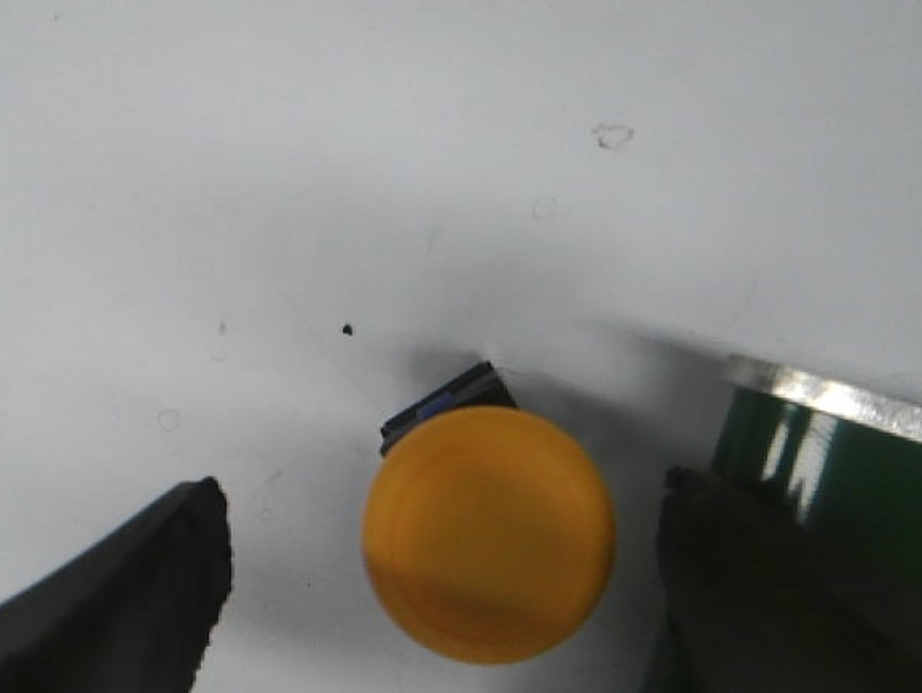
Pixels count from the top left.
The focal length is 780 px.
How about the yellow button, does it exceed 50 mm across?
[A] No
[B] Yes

[A] No

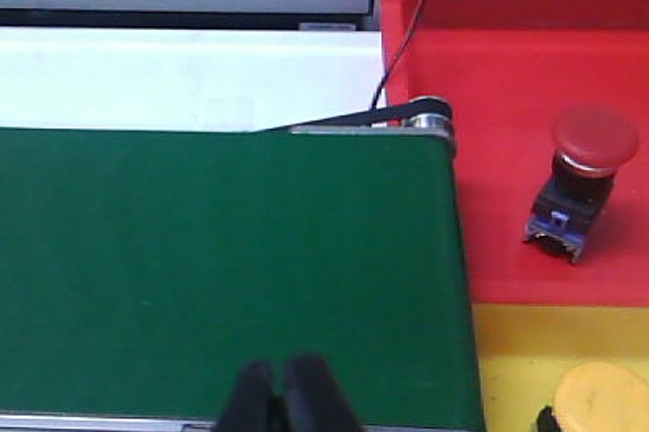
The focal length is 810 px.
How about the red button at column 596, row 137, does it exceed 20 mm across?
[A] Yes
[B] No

[A] Yes

